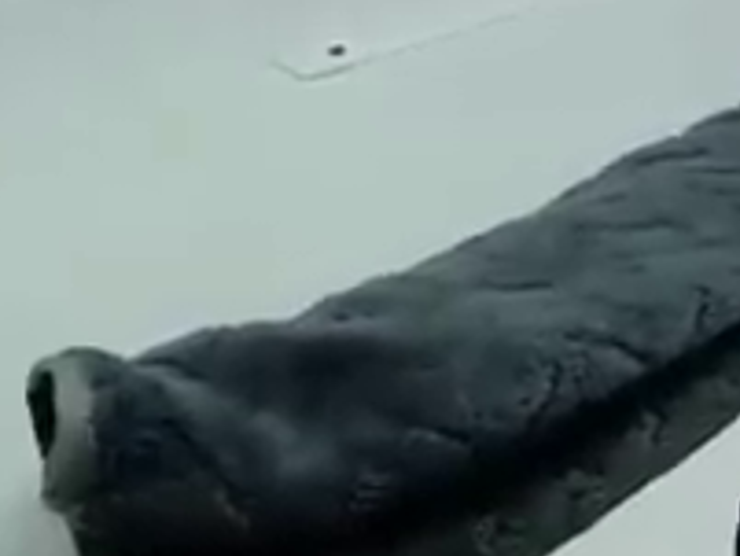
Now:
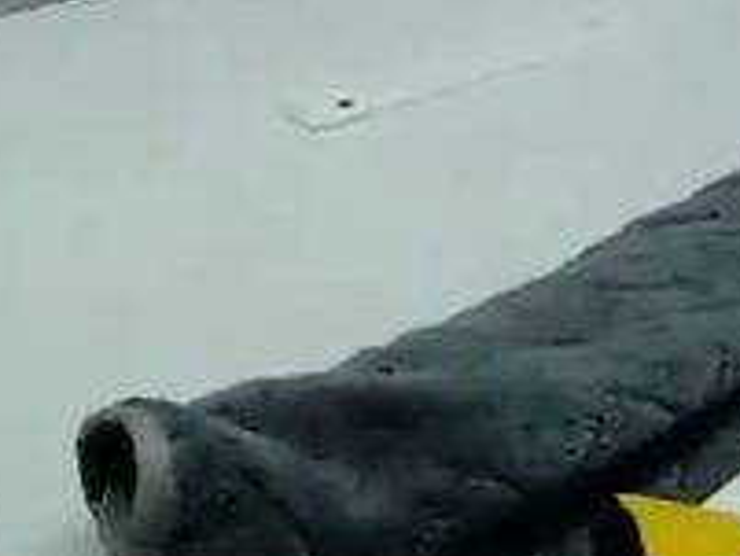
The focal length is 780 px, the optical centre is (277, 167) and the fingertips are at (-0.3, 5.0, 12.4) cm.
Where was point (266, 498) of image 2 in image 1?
[191, 450]
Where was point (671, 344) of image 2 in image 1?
[647, 286]
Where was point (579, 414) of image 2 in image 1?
[536, 361]
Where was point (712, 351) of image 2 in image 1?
[691, 294]
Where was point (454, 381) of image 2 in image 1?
[403, 328]
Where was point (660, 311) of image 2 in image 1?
[638, 251]
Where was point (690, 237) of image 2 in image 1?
[676, 175]
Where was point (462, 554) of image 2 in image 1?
[400, 511]
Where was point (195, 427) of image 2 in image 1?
[122, 376]
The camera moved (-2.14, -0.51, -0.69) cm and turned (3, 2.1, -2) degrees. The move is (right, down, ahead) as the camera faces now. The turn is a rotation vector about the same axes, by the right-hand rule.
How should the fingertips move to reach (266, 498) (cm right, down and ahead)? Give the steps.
Same point in image 1: (191, 450)
Lens distortion: significant, but it mostly cancels in the depth
Corrected for the turn = (191, 450) rotated by (-3, -2.1, 2) degrees = (149, 495)
Disparity in x = 149 - 266 = -117 px
Pixels from centre = 149 - 277 = -128 px
Depth = (focal length * move right - pixels from centre * move ahead) / disparity = (780 * (-2.14) - (-128) * (-0.69)) / (-117) = (-1669.2 - 88.32) / (-117) = -1757.52 / (-117) = 15.0 cm
Right of the camera: about -0.2 cm
Down from the camera: about 6.8 cm
From the fingertips = (right, down, depth) - fingertips = (-0.2, 6.8, 15.0) - (-0.3, 5.0, 12.4) = (0.1, 1.8, 2.6) cm
Is that point where the fingertips would close? no
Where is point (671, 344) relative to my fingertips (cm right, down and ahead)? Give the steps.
Same point in image 1: (647, 286)
Lens distortion: too large to triangulate
Depth by eye: about 18.7 cm
Right of the camera: about 10.6 cm
Down from the camera: about 4.8 cm
From the fingertips = (right, down, depth) - fingertips = (10.6, 4.8, 18.7) - (-0.3, 5.0, 12.4) = (10.9, -0.2, 6.3) cm
Is that point where the fingertips would close? no
